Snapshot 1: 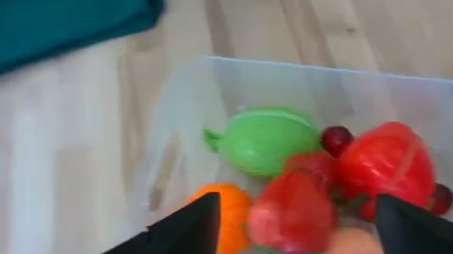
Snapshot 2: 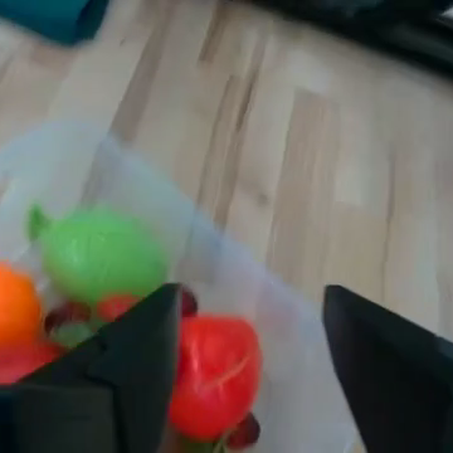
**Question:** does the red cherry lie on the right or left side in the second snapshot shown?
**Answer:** left

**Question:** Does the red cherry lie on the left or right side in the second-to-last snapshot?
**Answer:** right

